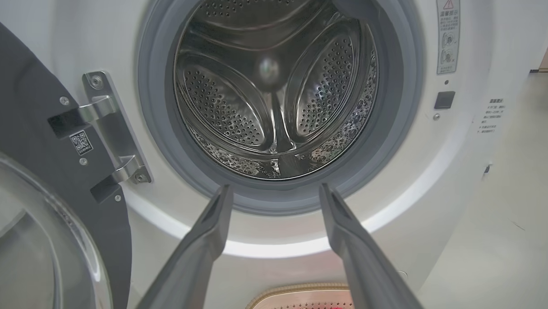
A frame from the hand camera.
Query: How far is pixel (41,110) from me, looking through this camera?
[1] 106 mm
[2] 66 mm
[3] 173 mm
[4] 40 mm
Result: [3] 173 mm
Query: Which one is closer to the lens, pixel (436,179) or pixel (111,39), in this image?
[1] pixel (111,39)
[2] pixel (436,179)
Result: [1] pixel (111,39)
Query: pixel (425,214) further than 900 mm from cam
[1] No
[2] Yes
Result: [1] No
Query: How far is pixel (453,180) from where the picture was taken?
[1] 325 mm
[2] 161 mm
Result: [1] 325 mm
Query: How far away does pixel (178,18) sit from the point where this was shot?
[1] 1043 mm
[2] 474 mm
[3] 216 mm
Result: [3] 216 mm
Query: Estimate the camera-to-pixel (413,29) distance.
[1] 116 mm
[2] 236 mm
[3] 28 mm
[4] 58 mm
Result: [2] 236 mm
